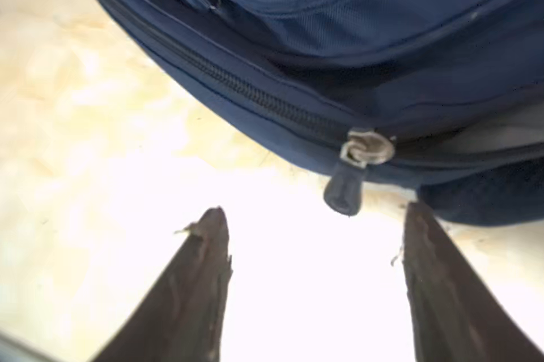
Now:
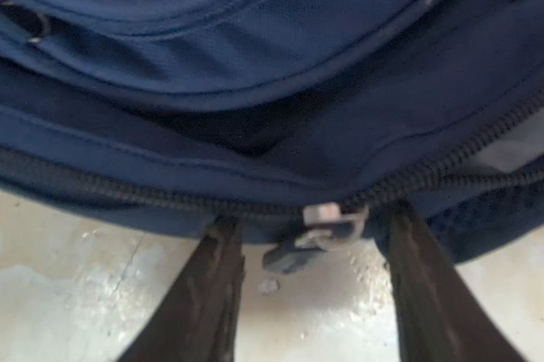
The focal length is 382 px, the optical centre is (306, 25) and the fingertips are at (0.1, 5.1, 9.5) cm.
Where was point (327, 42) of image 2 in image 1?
[388, 35]
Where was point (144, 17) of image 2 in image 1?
[270, 2]
